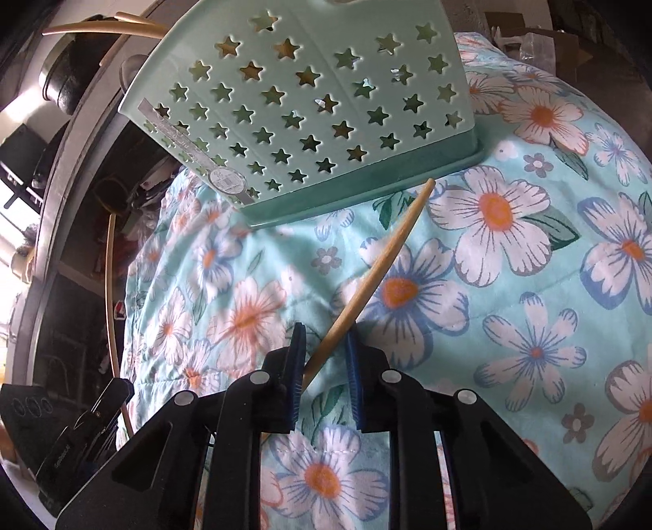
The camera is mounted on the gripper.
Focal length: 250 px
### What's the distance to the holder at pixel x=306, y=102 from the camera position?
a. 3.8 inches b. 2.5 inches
a

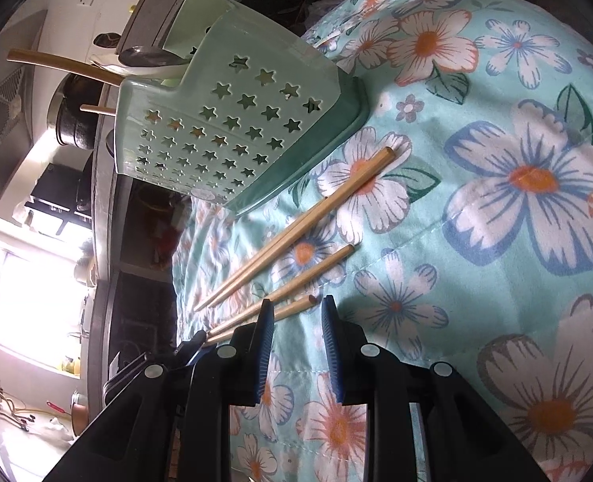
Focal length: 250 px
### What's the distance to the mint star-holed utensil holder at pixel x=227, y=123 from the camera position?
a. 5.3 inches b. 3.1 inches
a

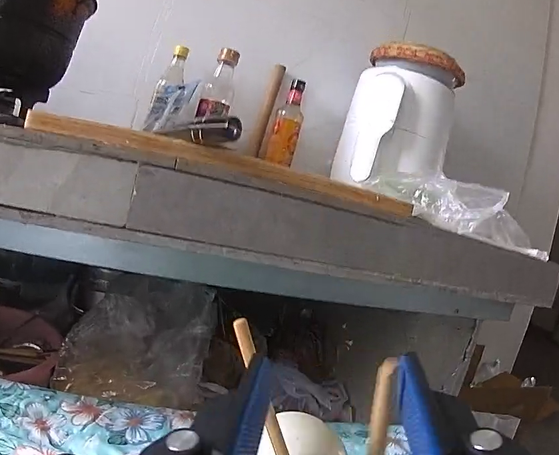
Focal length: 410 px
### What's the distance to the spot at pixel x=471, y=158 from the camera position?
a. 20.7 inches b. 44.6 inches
b

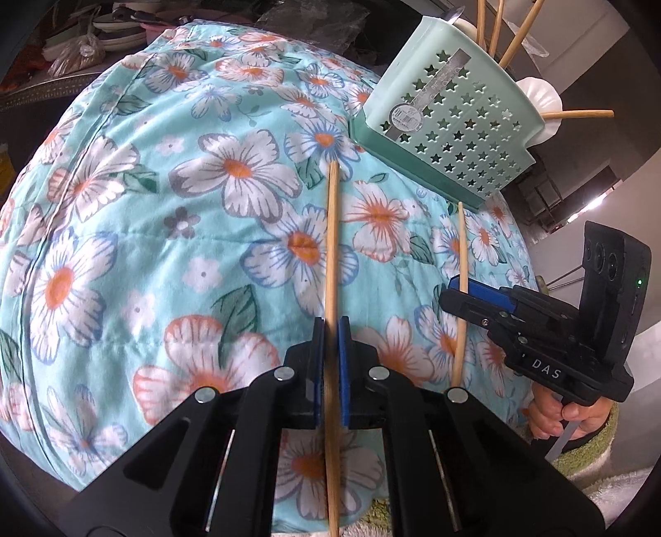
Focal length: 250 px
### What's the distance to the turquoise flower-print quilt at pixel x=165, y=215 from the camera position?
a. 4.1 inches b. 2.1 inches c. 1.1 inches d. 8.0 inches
a

